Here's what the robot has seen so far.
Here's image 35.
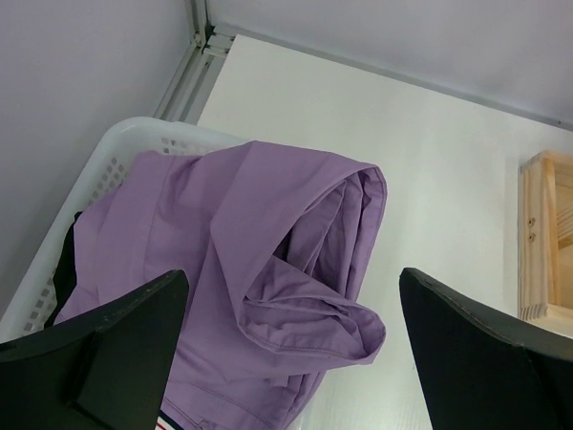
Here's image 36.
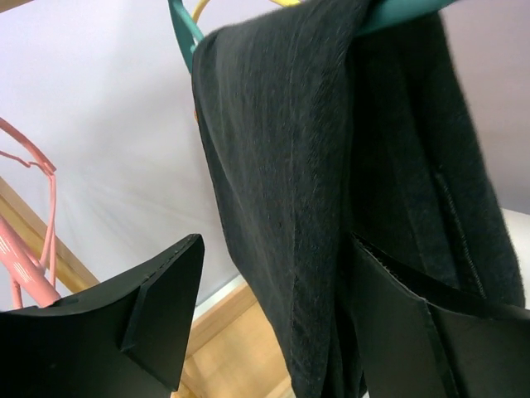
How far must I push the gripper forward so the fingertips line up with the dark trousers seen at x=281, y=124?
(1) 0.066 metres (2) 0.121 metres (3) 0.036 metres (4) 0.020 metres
(4) 0.020 metres
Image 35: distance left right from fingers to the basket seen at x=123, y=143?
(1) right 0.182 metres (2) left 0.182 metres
(2) left 0.182 metres
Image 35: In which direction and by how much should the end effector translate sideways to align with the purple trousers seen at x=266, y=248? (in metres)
left 0.016 metres
